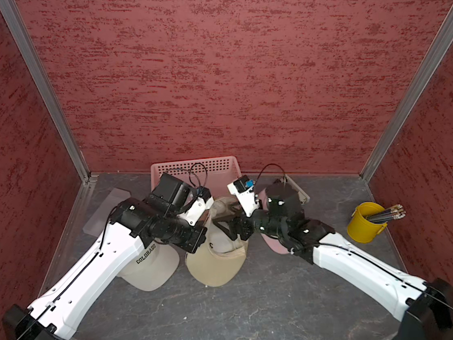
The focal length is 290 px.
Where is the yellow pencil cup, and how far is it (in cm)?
(363, 230), 97.4 cm
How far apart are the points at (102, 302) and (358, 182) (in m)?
1.068
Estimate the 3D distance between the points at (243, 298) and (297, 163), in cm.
62.5
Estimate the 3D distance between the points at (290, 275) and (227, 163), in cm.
50.9
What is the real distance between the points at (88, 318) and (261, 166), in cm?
84.7
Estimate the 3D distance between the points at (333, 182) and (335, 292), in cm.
48.1
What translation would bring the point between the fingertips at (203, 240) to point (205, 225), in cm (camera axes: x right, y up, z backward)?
0.5, 3.9, 1.4
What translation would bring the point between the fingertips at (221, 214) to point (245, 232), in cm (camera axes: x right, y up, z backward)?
5.6, -4.0, 8.1
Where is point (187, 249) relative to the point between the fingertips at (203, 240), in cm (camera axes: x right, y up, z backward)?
-3.4, -0.6, 10.2
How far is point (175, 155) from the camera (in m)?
1.192
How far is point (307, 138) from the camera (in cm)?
113.2
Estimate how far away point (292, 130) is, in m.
1.106
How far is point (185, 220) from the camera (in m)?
0.653
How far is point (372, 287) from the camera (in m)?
0.493
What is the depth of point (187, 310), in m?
0.879
